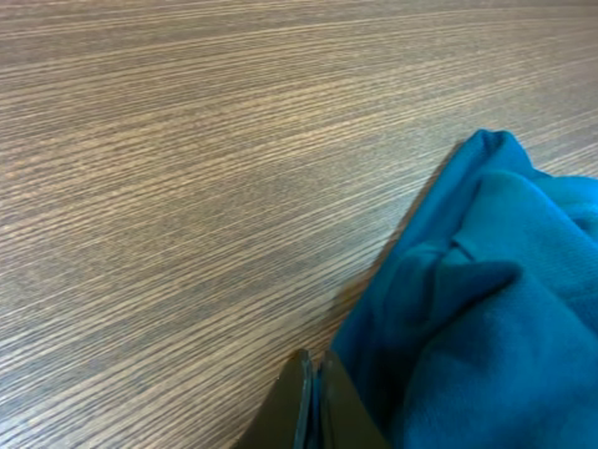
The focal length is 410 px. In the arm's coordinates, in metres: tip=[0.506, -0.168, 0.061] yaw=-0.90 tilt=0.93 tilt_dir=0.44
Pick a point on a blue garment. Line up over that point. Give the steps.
Blue garment: pixel (516, 344)
Spot straight below the gripper: (263, 385)
Error right in the picture ~ 0.089 m
Error up in the picture ~ 0.015 m
Picture right, in the arm's axes = (cos(yaw), sin(yaw)) = (cos(-0.90), sin(-0.90)) = (0.622, -0.783)
Picture up, in the arm's axes = (-sin(yaw), cos(yaw)) = (0.783, 0.622)
Move = error right * picture right + error up * picture up = 0.089 * (0.622, -0.783) + 0.015 * (0.783, 0.622) = (0.067, -0.060) m
Goal = tip + move = (0.506, -0.168) + (0.067, -0.060) = (0.573, -0.228) m
Distance to move = sqrt(0.067**2 + (-0.060)**2) = 0.090 m
Lined up to begin with (within 0.02 m)? 0.090 >= 0.02, so no
